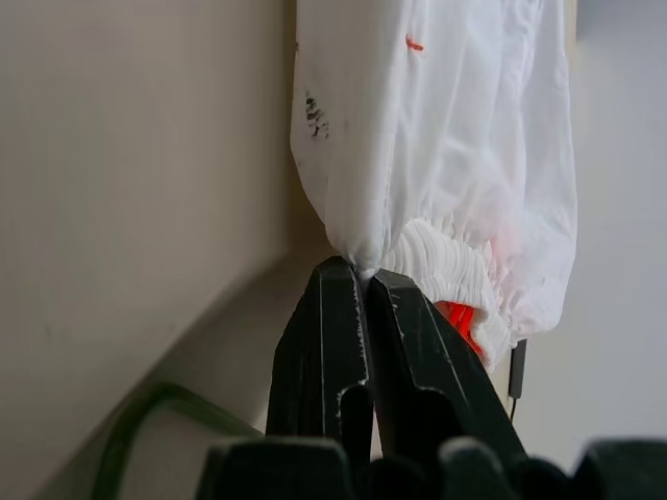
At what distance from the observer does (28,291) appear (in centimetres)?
6.2

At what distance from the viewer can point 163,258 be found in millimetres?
77

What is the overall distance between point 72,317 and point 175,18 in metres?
0.055

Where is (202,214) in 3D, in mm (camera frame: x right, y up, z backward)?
(-25, 7, -83)

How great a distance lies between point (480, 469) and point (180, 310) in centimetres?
5.9

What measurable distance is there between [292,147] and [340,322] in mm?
48

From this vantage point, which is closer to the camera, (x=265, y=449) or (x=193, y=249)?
(x=265, y=449)

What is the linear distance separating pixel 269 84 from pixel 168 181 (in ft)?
0.116

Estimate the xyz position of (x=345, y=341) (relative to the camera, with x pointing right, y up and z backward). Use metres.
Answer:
(0.003, -0.014, -0.063)

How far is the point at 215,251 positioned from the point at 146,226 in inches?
0.66

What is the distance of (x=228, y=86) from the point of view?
8.4cm

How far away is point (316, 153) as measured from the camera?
0.290 ft

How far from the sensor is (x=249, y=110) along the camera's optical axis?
0.090 meters

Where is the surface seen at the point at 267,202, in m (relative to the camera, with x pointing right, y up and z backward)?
(-0.014, 0.011, -0.099)

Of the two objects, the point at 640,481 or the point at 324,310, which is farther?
the point at 324,310

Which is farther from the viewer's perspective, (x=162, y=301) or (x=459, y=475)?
(x=162, y=301)

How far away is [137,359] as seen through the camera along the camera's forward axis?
0.075 m

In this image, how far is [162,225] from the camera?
76 mm

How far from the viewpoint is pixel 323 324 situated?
0.216 ft

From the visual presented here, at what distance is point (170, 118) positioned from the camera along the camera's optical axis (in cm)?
7.4

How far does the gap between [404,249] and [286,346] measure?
0.177ft
